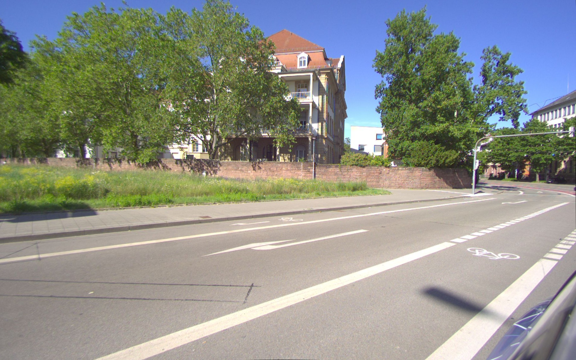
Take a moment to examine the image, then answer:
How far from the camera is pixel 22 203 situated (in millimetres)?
8996

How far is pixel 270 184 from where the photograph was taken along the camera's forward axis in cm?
1786

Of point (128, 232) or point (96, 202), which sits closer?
point (128, 232)

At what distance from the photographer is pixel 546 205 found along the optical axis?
52.5ft

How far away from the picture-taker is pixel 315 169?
98.5 ft

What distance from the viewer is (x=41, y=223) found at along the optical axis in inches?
307

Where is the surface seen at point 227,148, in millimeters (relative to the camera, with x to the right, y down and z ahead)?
(-8768, -4115, 46018)

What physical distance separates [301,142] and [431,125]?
17516 millimetres

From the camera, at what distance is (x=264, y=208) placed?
1192 centimetres

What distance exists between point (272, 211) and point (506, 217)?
9143 millimetres

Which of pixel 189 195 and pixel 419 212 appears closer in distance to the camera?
pixel 419 212

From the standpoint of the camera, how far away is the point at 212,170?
107ft

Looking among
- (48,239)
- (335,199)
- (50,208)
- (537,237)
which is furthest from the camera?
(335,199)

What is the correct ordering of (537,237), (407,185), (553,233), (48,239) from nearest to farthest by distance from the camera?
1. (48,239)
2. (537,237)
3. (553,233)
4. (407,185)

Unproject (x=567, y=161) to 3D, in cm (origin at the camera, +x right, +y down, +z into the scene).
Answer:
(6958, -351, 7304)

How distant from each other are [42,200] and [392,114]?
38.4m

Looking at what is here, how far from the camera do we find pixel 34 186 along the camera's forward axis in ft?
33.9

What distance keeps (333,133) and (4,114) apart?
152 ft

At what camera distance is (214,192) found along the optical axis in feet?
48.1

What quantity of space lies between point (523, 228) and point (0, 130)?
189 ft

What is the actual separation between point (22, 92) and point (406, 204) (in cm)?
4058

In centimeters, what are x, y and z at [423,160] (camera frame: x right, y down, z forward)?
(1492, -168, 3199)

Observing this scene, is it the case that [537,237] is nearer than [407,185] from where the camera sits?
Yes
